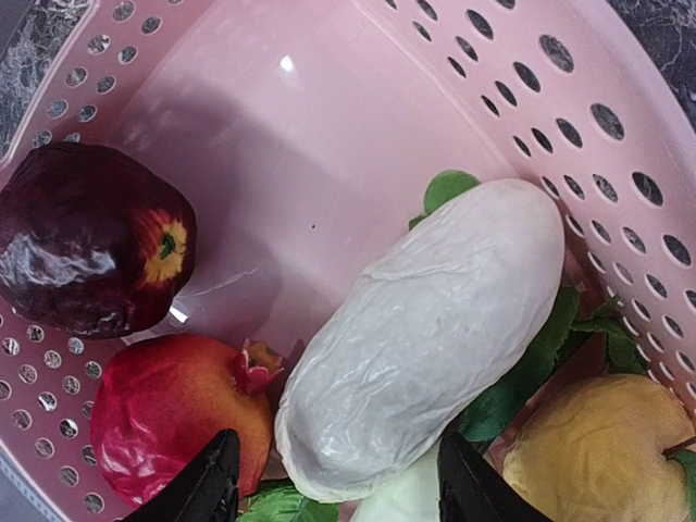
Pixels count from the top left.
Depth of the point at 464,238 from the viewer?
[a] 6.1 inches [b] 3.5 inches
[b]
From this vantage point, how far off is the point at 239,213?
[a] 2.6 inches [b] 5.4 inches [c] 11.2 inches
[b]
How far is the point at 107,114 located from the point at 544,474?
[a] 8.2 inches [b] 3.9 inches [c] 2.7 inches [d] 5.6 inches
[a]
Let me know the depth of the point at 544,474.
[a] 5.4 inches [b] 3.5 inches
[b]
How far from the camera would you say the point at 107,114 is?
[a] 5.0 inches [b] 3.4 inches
[a]
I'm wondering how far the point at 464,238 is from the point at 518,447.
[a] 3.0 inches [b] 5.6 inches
[a]
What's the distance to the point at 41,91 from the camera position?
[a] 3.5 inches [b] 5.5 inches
[a]
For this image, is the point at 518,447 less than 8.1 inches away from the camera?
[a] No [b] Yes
[b]
